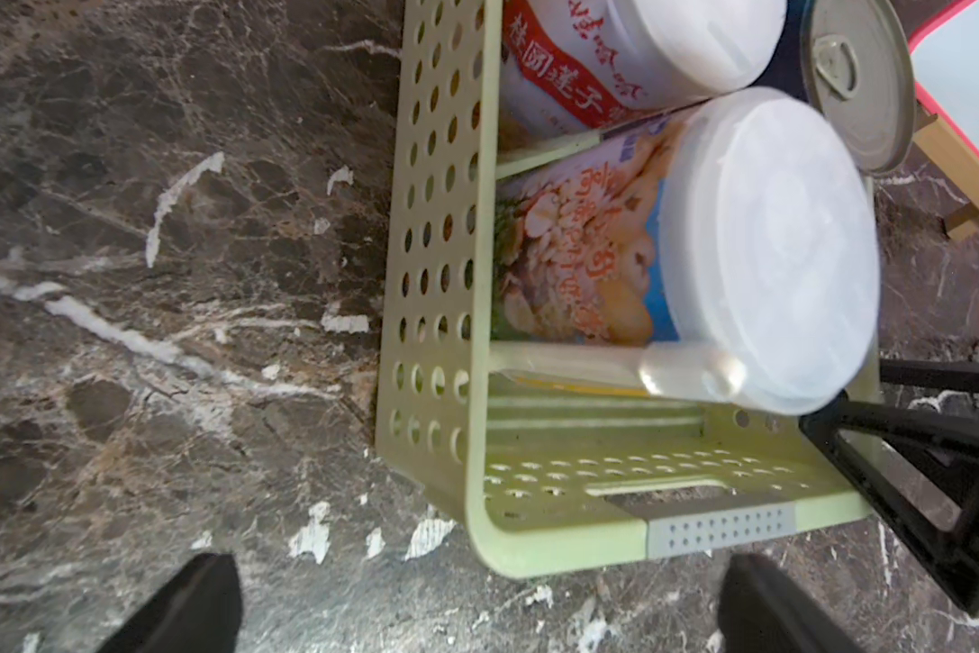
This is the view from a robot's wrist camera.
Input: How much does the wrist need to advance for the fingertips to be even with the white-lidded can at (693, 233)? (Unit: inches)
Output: About 1.6 inches.
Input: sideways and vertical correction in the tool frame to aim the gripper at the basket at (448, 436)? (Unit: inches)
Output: 0.3 inches left, 1.0 inches down.
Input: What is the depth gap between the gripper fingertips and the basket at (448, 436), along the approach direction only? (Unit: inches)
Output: About 2.3 inches.
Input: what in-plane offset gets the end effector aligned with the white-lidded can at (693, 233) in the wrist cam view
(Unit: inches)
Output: 1.6 inches right, 1.5 inches up.
